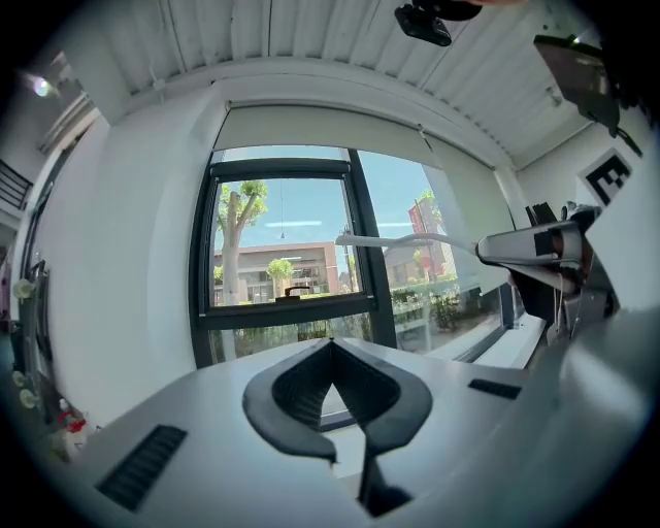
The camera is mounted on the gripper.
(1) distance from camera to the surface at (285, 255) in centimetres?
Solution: 82.1 centimetres
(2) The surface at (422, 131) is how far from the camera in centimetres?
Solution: 115.5 centimetres
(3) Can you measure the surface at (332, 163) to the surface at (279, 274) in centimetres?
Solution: 74.5 centimetres
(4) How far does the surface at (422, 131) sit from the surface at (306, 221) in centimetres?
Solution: 156.4 centimetres
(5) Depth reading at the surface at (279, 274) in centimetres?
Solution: 79.5 centimetres
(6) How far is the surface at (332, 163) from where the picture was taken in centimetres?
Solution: 87.3 centimetres
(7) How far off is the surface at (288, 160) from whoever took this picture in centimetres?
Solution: 81.3 centimetres
